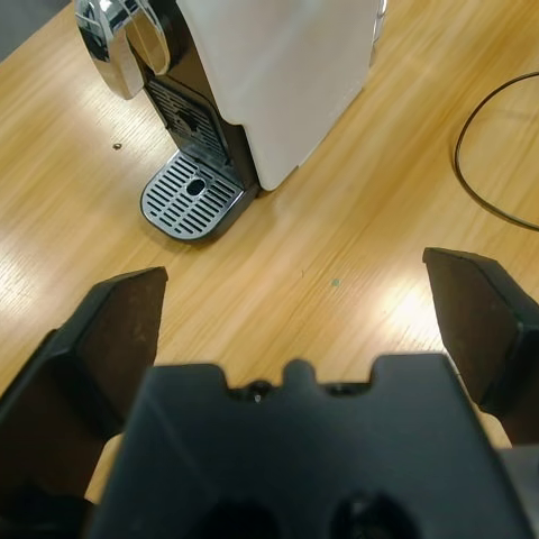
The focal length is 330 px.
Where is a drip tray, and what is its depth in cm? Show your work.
Position in the image: (191, 201)
Endpoints: (155, 176), (226, 227)
Size in the image = √((226 - 155)² + (227 - 176)²) = 87 px
Real size ≈ 8.5 cm
Distance from the camera = focal length · real size / size in the image = 330 · 8.5 / 87 = 32.2 cm
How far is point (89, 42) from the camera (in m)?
0.18
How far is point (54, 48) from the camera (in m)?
0.42
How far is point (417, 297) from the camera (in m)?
0.30
